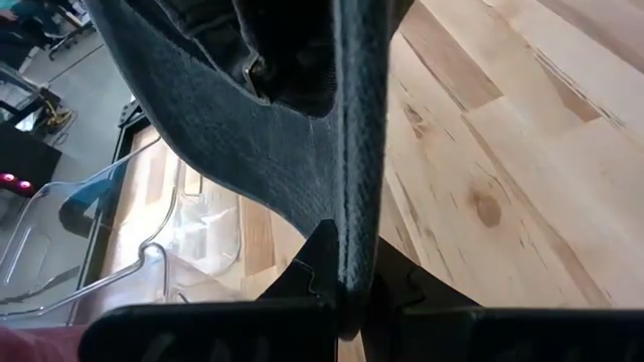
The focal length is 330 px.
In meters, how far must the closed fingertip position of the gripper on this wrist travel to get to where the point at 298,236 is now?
0.23

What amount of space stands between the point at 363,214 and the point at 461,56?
35.8 centimetres

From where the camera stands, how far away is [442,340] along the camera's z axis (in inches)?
1.65

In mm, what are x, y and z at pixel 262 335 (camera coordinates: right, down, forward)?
(-7, 17, 35)

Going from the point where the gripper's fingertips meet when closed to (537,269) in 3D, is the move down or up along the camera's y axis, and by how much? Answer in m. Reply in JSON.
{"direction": "down", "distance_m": 0.041}

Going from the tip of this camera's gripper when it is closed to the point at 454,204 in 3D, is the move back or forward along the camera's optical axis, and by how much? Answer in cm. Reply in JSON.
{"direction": "forward", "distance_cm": 16.7}

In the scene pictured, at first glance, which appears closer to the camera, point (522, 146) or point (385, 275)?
point (385, 275)

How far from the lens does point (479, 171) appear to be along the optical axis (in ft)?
0.92

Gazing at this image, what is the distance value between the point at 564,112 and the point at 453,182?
4.28 inches

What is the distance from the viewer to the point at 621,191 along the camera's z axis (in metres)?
0.23

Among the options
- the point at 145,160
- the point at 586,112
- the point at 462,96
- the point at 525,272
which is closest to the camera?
the point at 525,272

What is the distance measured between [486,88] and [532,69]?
43 mm

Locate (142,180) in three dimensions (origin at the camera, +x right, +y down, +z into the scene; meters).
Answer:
(-0.300, -0.005, 0.533)

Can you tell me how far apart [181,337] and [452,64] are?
15.36 inches

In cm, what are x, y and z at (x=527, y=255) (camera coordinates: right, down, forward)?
(14.6, 5.2, 23.2)

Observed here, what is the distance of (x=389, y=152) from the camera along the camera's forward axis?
336 mm

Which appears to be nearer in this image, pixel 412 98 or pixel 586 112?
pixel 586 112

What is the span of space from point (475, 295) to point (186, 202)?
0.37m

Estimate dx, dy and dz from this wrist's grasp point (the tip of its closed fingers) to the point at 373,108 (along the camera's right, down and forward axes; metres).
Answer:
(-0.001, -0.033, -0.050)

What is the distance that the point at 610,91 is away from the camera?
0.872 ft

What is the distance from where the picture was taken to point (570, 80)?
0.940 ft

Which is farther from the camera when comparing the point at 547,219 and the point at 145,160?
the point at 145,160

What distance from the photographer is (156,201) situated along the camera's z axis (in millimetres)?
483

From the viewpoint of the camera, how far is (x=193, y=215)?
0.43m

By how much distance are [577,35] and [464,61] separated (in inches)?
3.93

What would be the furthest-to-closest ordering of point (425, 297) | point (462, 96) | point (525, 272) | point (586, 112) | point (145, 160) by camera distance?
point (145, 160) → point (462, 96) → point (586, 112) → point (525, 272) → point (425, 297)

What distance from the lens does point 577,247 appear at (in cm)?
22.1
